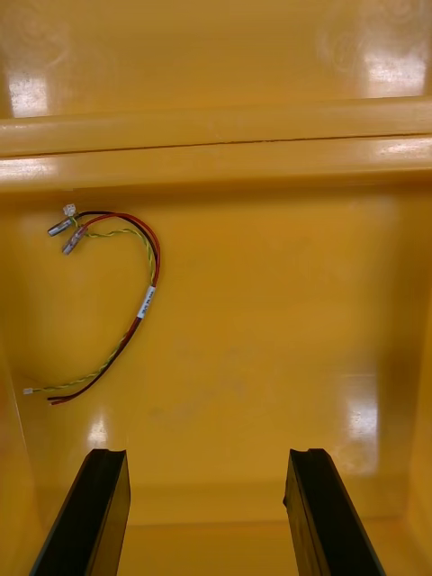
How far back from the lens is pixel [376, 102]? Looks like 6.0 inches.
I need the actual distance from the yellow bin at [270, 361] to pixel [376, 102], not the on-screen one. It's about 6.7 inches.
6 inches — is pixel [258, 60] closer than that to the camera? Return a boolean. false
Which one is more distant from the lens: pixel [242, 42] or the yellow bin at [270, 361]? That would be the yellow bin at [270, 361].
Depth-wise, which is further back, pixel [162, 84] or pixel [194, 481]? It would be pixel [194, 481].
